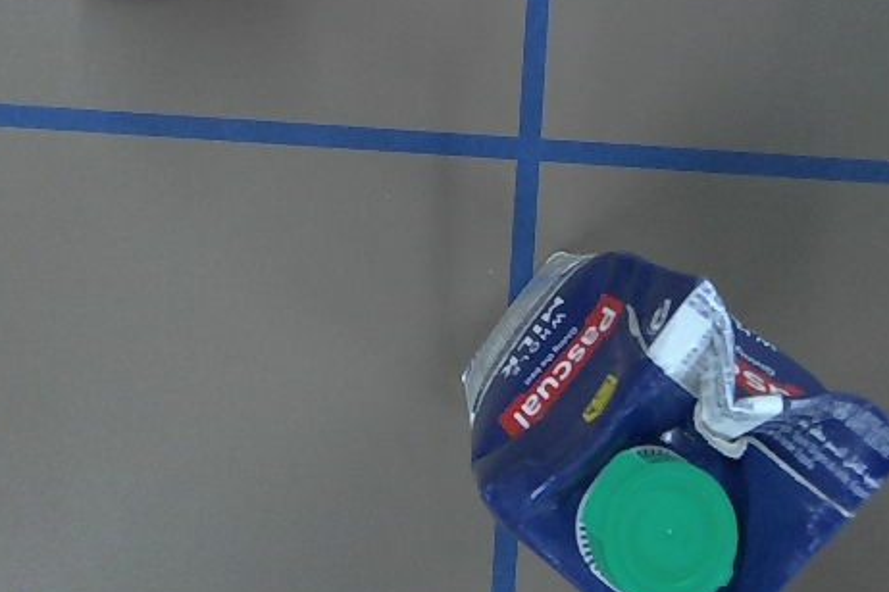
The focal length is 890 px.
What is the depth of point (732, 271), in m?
0.381
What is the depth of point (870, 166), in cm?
38.3
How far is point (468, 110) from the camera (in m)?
0.387
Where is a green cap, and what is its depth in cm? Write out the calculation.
Pixel: (657, 529)
Endpoints: (590, 489), (731, 574)
Size in the image = √((731 - 590)² + (574 - 489)²) = 165 px
Physical size ≈ 3.4 cm
Distance from the camera = focal length × physical size / size in the image = 890 × 3.4 / 165 = 18.3 cm
